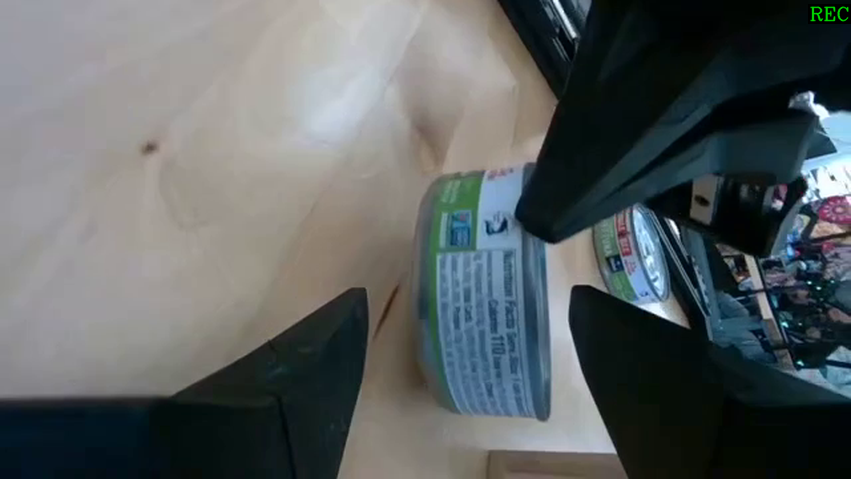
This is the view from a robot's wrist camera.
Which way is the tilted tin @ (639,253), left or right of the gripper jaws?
right
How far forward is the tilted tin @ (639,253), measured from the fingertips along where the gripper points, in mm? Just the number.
210
